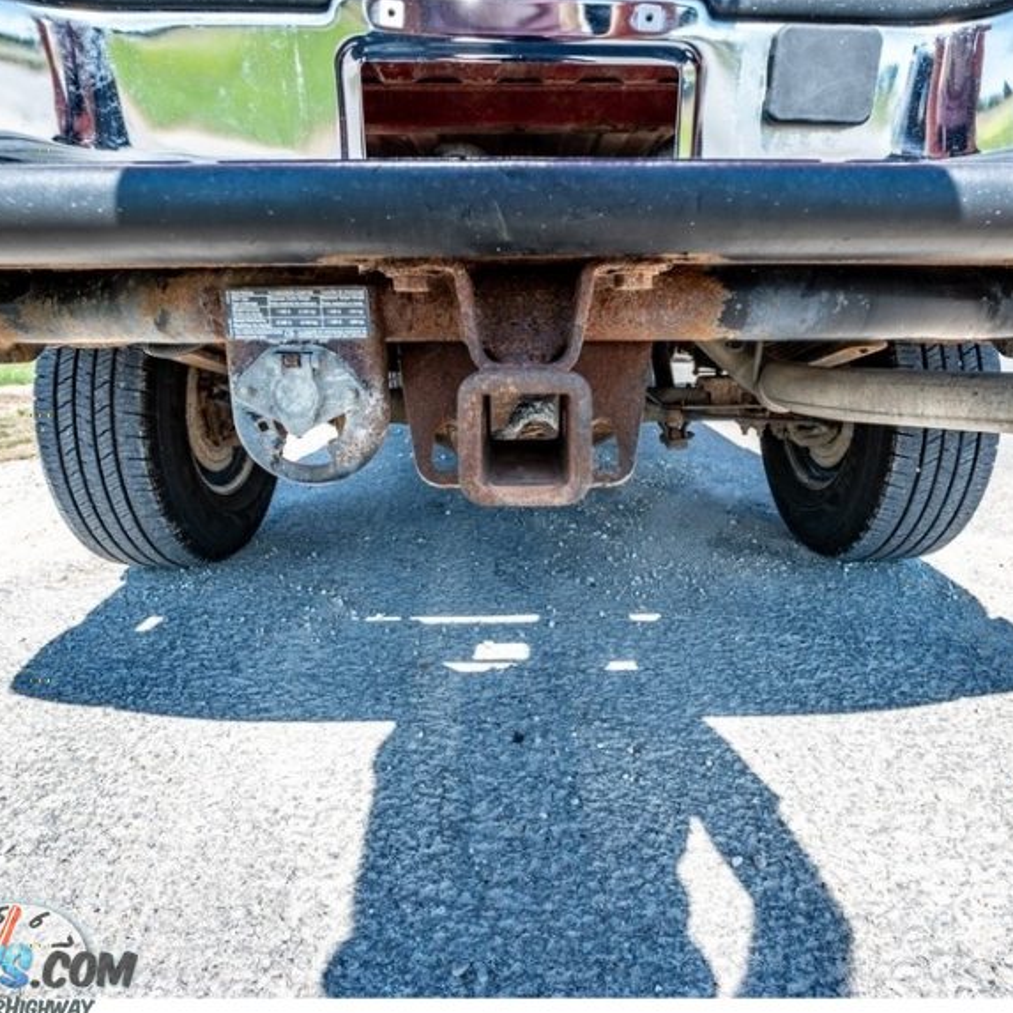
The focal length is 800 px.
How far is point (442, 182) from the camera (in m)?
0.586
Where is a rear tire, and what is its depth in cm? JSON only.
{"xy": [145, 458], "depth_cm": 116.6}
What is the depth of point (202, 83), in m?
0.708
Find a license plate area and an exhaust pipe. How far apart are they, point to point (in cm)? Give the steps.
License plate area: pixel (522, 101), depth ~ 86.4 cm
Exhaust pipe: pixel (985, 402), depth ~ 81.4 cm
Gap in the image plane ~ 57.1 cm
Depth gap = 86.4 - 81.4 = 5.0 cm
Straight-line distance = sqrt(gap in the image plane**2 + depth gap**2) = sqrt(57.1**2 + 5.0**2) = 57.3 cm
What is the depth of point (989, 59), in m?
0.718
